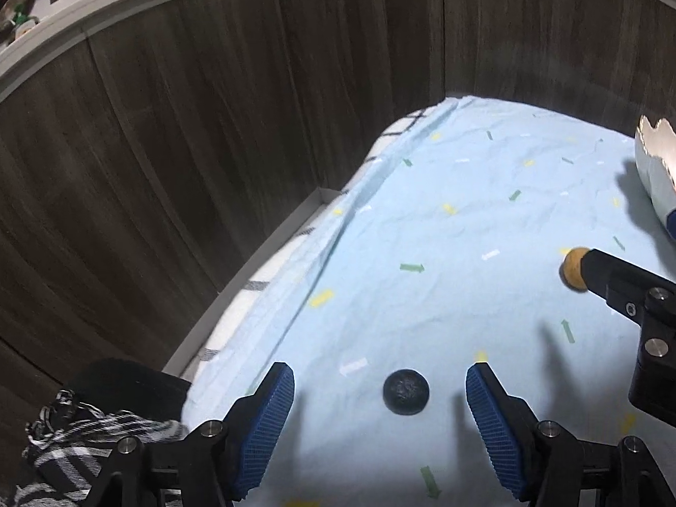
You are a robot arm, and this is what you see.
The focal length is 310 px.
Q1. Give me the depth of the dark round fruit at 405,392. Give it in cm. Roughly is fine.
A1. 14 centimetres from the camera.

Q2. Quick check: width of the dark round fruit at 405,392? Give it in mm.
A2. About 22 millimetres.

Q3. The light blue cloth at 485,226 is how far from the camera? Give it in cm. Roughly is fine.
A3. About 21 centimetres from the camera.

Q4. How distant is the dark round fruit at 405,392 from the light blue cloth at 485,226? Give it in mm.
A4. Roughly 131 millimetres.

